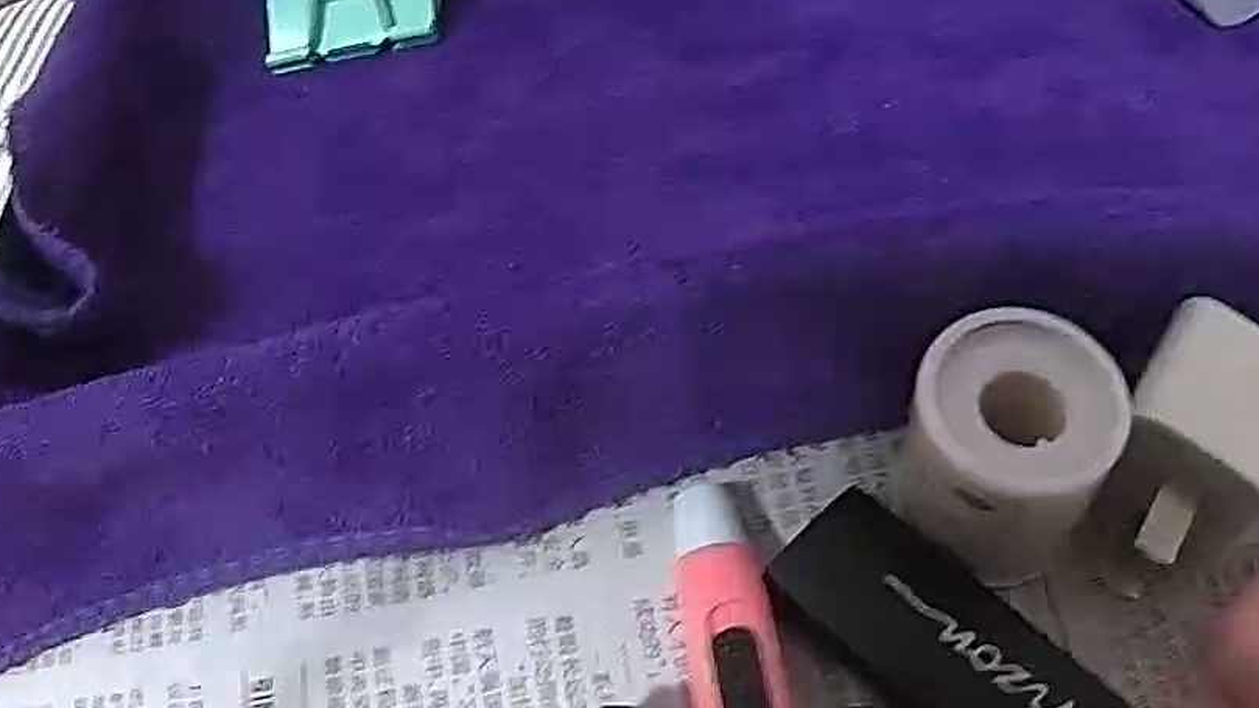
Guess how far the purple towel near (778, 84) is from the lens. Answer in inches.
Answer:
I'd say 7.3 in.
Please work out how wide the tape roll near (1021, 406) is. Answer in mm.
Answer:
Looks like 27 mm.
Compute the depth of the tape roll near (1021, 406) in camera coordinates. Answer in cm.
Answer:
12.4 cm, roughly.
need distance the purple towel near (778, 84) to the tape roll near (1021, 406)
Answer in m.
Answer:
Straight line: 0.099 m.
